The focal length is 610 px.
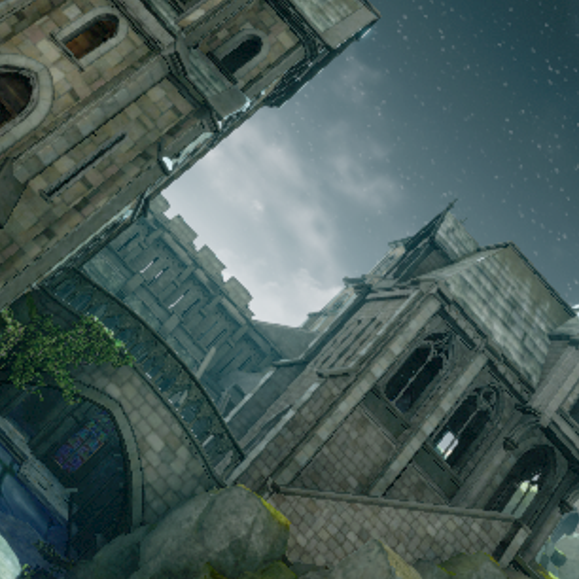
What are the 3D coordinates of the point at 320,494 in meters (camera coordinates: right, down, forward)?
(1.06, 7.11, 23.49)

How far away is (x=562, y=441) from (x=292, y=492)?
44.2 feet

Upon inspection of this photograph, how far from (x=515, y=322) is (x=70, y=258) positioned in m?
21.2

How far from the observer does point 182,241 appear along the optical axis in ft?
142

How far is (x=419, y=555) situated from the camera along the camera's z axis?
81.0 ft

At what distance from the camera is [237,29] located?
68.2ft

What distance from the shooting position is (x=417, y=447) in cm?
2716

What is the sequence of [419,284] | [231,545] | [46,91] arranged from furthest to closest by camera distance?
[419,284] → [231,545] → [46,91]

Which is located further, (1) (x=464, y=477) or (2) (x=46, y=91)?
(1) (x=464, y=477)

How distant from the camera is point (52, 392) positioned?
42.1 metres

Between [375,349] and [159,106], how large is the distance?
46.9ft

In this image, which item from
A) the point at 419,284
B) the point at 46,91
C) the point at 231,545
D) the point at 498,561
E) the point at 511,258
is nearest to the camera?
the point at 46,91

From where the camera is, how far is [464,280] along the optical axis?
2938 centimetres

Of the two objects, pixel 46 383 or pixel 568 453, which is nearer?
pixel 46 383

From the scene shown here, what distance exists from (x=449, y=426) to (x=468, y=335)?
342 inches

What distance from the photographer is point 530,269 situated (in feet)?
108

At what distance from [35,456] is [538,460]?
26613 mm

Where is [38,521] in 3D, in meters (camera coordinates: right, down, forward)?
(-11.14, 9.91, 28.32)

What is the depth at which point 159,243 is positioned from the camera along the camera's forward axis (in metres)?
42.9

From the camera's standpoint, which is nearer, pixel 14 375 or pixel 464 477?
pixel 14 375

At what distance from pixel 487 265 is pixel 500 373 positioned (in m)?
5.33

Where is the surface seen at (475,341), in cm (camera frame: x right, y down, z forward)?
(837, 205, 2863)

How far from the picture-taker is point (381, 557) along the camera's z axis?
17.6 meters
